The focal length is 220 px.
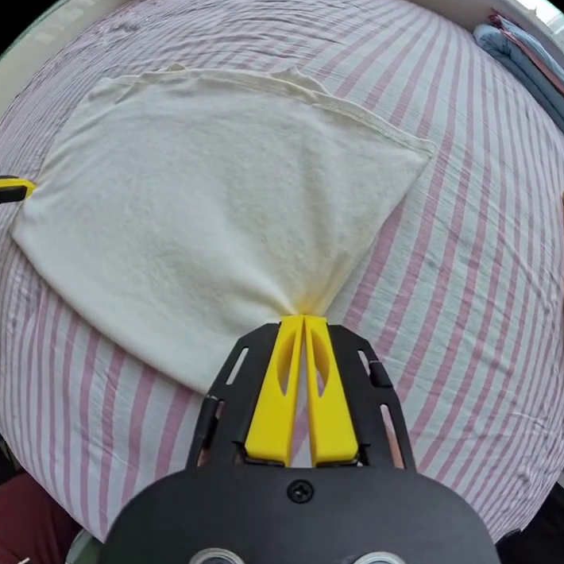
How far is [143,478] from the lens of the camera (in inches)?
5.80

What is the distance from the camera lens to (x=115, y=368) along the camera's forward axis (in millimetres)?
164

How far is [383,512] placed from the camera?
2.9 centimetres

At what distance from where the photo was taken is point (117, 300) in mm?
161

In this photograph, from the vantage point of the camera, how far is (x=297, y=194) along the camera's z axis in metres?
0.176

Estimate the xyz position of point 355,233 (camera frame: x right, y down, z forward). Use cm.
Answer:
(5.7, -3.9, 16.8)

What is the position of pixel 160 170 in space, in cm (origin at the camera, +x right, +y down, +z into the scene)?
(-11.7, -11.0, 18.7)

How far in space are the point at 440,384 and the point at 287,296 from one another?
0.546ft

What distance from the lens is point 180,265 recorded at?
0.550ft

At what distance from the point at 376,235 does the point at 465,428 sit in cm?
22.5

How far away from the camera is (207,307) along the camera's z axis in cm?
16.0

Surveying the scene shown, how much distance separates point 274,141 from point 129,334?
8.07 inches

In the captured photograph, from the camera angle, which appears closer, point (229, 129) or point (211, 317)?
point (211, 317)

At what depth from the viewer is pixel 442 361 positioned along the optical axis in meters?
0.164

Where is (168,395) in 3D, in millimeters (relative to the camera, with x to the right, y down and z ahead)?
(-101, 93, 161)

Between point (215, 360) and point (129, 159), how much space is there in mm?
229

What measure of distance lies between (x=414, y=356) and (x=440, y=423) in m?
0.081

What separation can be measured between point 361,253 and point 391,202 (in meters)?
0.053

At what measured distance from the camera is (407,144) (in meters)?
0.177
